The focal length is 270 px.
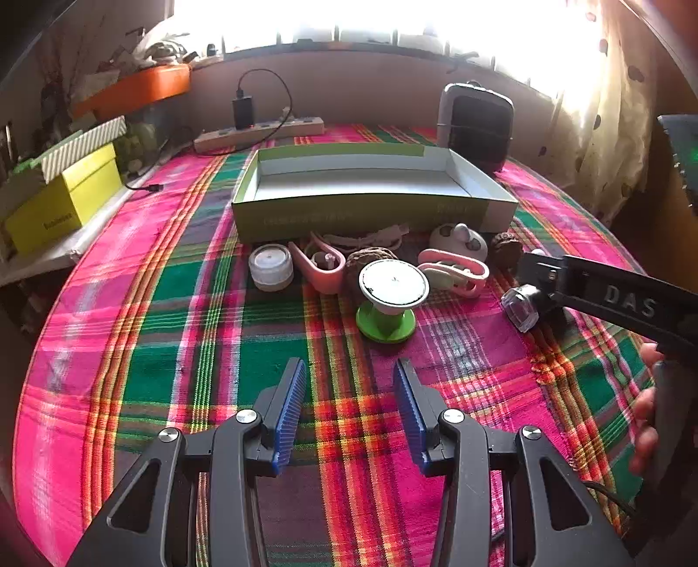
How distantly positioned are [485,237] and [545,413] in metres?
0.157

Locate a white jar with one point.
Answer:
(271, 267)

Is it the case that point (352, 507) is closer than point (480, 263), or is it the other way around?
point (352, 507)

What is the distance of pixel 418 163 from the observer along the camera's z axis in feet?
0.988

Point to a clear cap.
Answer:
(526,302)

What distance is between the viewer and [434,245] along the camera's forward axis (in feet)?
0.610

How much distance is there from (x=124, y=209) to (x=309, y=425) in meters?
0.363

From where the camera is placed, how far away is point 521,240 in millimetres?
220

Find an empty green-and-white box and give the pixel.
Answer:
[374, 209]

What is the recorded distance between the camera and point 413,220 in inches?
7.72

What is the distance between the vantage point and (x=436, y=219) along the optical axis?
0.647ft

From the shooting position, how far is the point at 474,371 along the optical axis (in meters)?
0.127

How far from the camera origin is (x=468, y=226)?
0.677 feet

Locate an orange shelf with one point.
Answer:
(135, 89)

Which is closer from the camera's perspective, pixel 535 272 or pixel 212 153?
pixel 535 272

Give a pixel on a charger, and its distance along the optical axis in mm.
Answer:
(243, 113), 393 mm

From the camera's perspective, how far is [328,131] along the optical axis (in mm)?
469

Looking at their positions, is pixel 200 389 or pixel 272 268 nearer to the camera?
pixel 200 389

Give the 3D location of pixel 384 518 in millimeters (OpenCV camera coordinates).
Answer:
(14, 88, 79)

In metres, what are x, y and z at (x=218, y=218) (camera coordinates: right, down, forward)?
(-0.121, -0.073, 0.222)

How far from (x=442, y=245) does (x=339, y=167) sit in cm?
17.9

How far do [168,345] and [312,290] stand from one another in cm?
9.6

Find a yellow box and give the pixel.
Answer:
(65,201)
